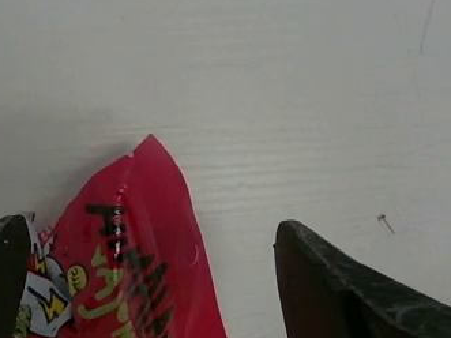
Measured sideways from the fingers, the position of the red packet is 0.3 inches to the left.
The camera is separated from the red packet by 6.1 inches.
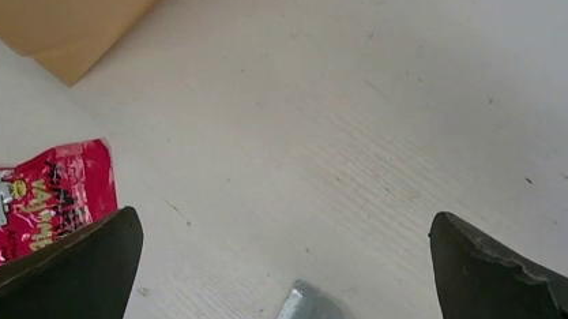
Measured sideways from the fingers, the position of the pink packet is 6.5 inches to the left.
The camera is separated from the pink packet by 12.5 inches.
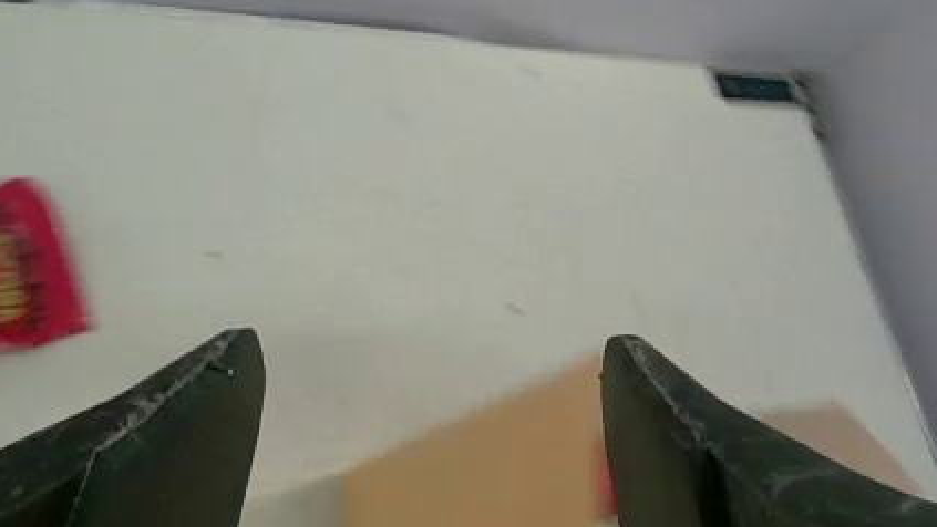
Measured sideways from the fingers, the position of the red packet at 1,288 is 9.0 inches to the left.
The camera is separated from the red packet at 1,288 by 17.2 inches.
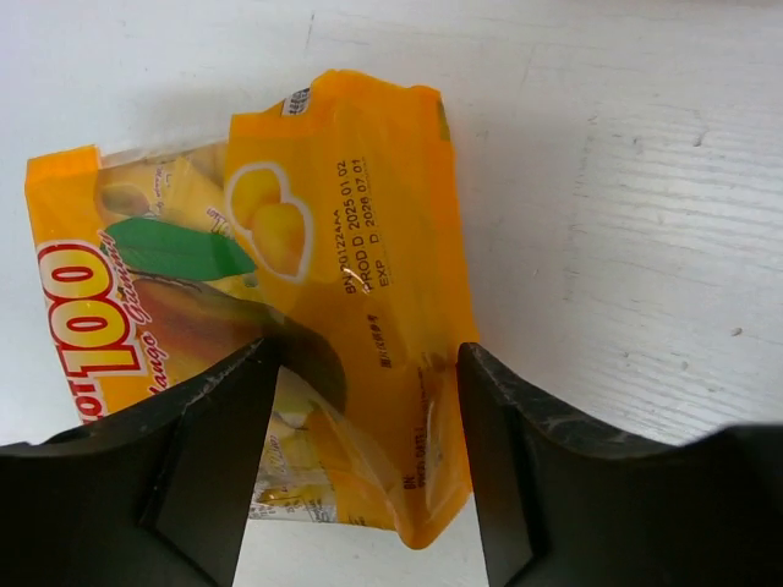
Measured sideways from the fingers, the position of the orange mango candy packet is 0.6 inches to the left.
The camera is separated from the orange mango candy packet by 5.0 inches.
